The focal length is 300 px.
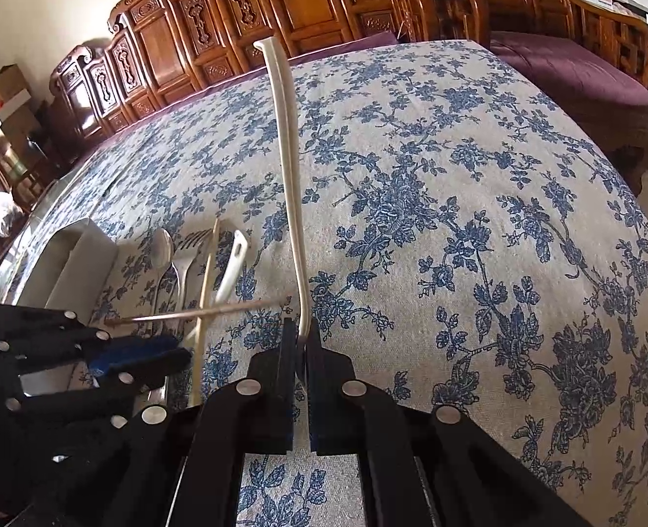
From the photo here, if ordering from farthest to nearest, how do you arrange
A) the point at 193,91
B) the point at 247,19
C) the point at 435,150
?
the point at 193,91
the point at 247,19
the point at 435,150

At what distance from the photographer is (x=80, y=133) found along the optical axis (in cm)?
130.1

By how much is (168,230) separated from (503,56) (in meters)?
0.795

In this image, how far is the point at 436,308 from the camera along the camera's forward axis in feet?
0.529

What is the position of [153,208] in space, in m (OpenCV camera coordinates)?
(-0.207, -0.066, 0.321)

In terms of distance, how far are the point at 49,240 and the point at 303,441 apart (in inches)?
15.58

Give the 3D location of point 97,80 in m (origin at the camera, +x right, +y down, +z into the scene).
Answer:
(-1.236, -1.016, 1.076)

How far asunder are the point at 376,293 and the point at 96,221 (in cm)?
43.8

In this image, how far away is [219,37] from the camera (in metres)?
0.951

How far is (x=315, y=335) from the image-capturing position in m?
0.110

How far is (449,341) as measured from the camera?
148 millimetres

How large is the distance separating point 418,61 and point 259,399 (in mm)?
499

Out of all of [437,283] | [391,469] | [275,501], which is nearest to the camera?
[391,469]

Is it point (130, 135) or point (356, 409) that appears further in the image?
point (130, 135)

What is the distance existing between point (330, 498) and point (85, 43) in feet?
6.703

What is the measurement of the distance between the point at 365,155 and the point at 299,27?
1055mm

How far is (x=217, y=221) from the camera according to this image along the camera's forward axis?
0.864ft

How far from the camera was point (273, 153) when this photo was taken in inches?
12.21

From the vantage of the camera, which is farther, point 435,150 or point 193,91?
point 193,91

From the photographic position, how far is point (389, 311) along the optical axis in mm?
168

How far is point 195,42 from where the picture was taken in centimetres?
96.8

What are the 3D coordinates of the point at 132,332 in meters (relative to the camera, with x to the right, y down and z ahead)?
(-0.160, 0.060, 0.212)
